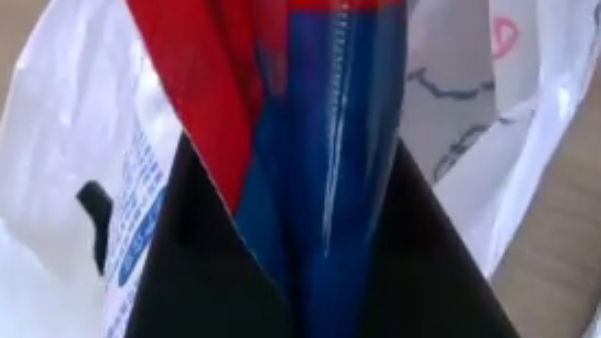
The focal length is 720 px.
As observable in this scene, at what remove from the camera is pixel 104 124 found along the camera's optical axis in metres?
0.322

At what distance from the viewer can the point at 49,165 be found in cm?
32.3

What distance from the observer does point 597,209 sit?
1.038 feet

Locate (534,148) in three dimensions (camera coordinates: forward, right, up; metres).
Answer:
(0.216, 0.066, 0.007)

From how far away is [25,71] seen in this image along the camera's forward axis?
308mm

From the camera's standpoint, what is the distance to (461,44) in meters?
0.325

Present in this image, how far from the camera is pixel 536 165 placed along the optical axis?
21.8 cm

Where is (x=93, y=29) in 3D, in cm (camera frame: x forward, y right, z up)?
(30.3, -9.1, 6.1)

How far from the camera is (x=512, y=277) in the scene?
326mm

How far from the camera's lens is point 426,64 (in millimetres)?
333

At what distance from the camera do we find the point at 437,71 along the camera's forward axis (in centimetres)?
33.0
